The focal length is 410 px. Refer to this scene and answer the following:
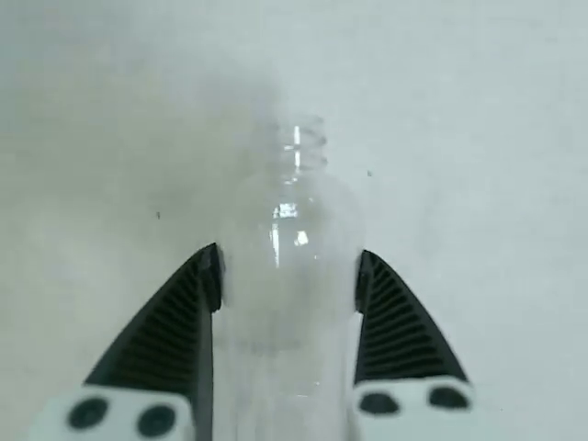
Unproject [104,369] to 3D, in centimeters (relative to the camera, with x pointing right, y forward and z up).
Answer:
(-4.0, 8.3, -3.0)

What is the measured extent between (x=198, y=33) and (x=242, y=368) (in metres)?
0.123

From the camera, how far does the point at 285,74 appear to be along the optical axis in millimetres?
132

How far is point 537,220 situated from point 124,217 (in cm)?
14.8

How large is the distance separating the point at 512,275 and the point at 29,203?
7.08 inches

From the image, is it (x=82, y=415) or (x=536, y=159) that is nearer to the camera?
(x=82, y=415)

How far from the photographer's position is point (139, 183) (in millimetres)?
146

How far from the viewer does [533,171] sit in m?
0.142

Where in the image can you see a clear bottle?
(291, 231)

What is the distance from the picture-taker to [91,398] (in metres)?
0.075

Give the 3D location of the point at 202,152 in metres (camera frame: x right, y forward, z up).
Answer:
(-0.034, 0.141, 0.023)

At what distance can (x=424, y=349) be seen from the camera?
9.2 cm

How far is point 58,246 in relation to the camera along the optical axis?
156mm

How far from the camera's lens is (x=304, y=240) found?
0.145 metres

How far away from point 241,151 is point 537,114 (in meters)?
0.098

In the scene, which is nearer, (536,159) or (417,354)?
(417,354)

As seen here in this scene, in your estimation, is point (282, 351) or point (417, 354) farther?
point (282, 351)

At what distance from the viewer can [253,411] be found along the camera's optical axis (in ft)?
0.565
